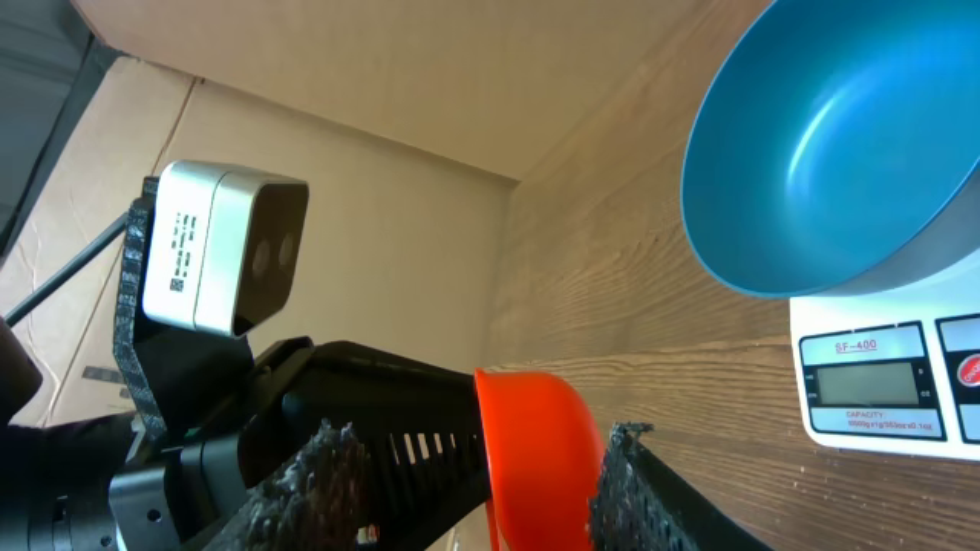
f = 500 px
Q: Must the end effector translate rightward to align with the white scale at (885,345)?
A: yes
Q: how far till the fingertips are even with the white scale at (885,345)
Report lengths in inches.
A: Approx. 5.8 inches.
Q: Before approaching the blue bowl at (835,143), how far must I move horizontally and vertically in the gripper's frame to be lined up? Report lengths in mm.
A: To line the gripper up with the blue bowl at (835,143) in its own frame, it should move 202 millimetres to the right and 21 millimetres up.
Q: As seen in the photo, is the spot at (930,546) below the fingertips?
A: Yes.
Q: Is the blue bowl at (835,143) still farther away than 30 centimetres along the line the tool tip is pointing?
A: no
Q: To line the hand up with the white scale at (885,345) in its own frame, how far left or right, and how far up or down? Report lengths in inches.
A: Shift 8.1 inches to the right and 2.7 inches down.
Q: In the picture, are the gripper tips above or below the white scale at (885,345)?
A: In the picture, the gripper tips are below the white scale at (885,345).
